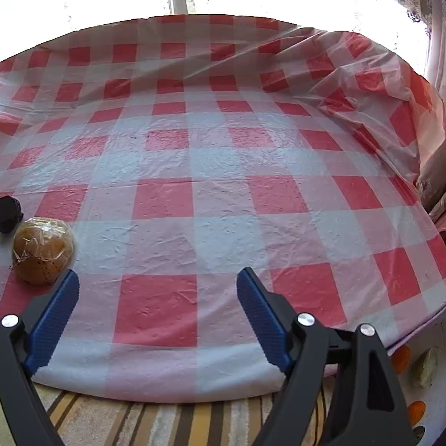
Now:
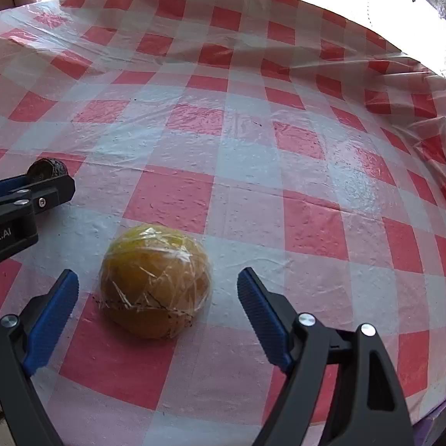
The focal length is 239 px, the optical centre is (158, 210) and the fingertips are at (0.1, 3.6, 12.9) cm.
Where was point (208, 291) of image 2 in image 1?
[67, 250]
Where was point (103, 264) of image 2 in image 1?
[11, 244]
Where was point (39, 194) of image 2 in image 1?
out of view
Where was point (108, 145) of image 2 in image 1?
[28, 180]
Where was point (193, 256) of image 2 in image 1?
[54, 228]
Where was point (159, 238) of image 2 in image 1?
[34, 222]
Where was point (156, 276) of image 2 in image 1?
[29, 240]
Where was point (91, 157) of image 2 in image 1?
[17, 191]
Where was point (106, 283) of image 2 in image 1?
[12, 254]
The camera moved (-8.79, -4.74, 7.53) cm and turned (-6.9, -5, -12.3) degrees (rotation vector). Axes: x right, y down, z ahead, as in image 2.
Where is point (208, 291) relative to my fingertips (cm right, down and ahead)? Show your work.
In image 1: (67, 250)
Lens distortion: too large to triangulate
Estimated depth ≈ 11.6 cm
Right of the camera ≈ 2.6 cm
Down from the camera ≈ 4.2 cm
From the fingertips = (right, down, depth) − fingertips = (2.6, 4.2, 11.6) − (0.1, 3.6, 12.9) = (2.5, 0.6, -1.3) cm
Between the fingers? maybe
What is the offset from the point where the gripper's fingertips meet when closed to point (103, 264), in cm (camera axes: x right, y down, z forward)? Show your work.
In image 1: (11, 244)
Lens distortion: noticeable, but triangulation still works here
With the camera's turn undone = (11, 244) rotated by (6.9, 5, 12.3) degrees = (38, 186)
Disparity in y = 186 − 264 = -78 px
Pixels from centre = 186 − 210 = -24 px
Depth = (focal length × move down − pixels from centre × move ahead) ÷ disparity = (239 × (-4.74) − (-24) × 7.53) ÷ (-78) = (-1132.86 − (-180.72)) ÷ (-78) = -952.14 ÷ (-78) = 12.2 cm
Right of the camera = (x − centre x) × depth ÷ focal length = (103 − 158) × 12.2 ÷ 239 = -2.8 cm
Down from the camera = (y − centre y) × depth ÷ focal length = (264 − 210) × 12.2 ÷ 239 = 2.8 cm
From the fingertips = (right, down, depth) − fingertips = (-2.8, 2.8, 12.2) − (0.1, 3.6, 12.9) = (-2.9, -0.8, -0.7) cm
Between the fingers? maybe
